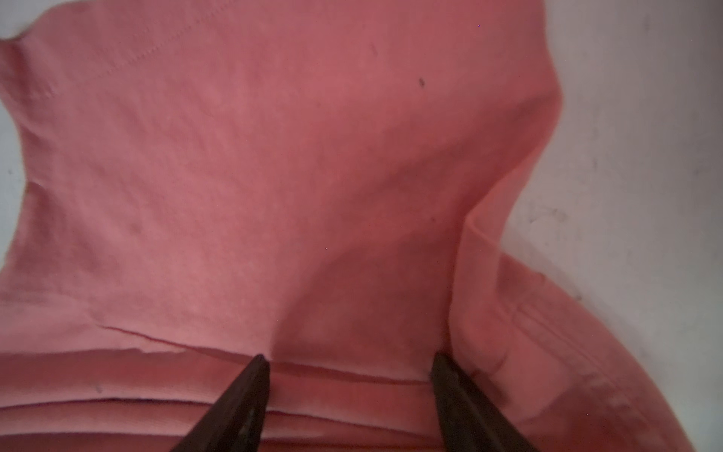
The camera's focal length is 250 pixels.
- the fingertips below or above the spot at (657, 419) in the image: above
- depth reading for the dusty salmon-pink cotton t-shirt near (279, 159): 9.8 centimetres
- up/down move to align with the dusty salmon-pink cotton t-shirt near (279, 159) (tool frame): 6.5 centimetres up
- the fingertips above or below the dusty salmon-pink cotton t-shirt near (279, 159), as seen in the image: below
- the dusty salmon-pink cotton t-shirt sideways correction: 2.5 centimetres left
